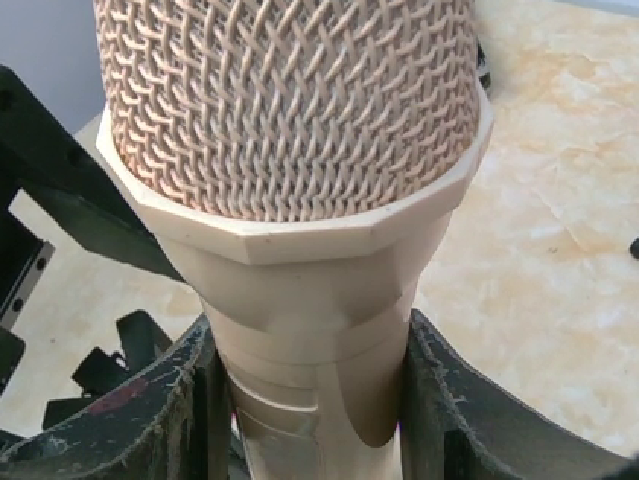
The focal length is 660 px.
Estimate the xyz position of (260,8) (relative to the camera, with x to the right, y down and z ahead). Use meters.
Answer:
(-0.006, -0.024, 0.067)

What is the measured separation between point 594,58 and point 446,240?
0.230m

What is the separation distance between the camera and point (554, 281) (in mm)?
452

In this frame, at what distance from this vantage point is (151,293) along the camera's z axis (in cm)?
57.0

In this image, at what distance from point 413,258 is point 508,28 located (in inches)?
24.41

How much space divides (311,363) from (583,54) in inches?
22.53

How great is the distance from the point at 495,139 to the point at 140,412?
1.664 ft

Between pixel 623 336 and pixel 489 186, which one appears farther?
pixel 489 186

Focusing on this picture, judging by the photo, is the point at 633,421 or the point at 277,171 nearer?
the point at 277,171

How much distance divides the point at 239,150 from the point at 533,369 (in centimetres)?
38.5

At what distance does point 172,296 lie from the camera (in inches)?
22.07

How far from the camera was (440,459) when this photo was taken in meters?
0.090

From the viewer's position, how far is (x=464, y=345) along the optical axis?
44.4 centimetres

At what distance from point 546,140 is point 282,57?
19.92 inches

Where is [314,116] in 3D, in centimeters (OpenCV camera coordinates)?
(-0.1, -1.3, 7.1)

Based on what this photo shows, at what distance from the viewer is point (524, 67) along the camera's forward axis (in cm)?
59.9

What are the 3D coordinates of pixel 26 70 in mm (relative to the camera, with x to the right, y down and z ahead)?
(-336, -194, 759)

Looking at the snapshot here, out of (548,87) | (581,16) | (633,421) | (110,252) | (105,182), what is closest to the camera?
(105,182)

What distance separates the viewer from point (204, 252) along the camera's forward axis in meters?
0.079

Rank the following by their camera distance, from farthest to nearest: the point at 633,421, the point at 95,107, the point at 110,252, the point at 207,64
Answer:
the point at 95,107, the point at 633,421, the point at 110,252, the point at 207,64

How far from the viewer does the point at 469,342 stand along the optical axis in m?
0.440

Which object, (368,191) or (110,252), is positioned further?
(110,252)

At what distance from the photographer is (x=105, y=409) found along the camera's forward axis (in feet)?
0.297
